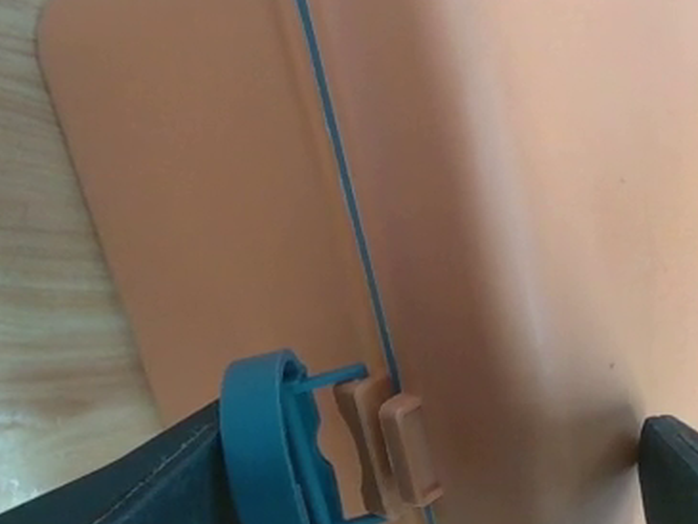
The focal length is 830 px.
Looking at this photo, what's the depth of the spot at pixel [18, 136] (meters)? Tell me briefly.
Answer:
That's 0.232 m.
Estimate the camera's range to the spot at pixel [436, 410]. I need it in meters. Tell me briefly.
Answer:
It's roughly 0.142 m from the lens.
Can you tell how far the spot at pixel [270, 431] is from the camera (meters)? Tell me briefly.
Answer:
Roughly 0.123 m from the viewpoint.
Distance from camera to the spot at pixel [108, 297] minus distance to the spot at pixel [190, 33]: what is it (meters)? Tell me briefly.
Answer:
Around 0.078 m deeper.
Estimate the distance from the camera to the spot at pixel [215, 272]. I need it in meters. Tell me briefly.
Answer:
Somewhere near 0.192 m.
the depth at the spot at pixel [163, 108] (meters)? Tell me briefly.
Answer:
Roughly 0.187 m.
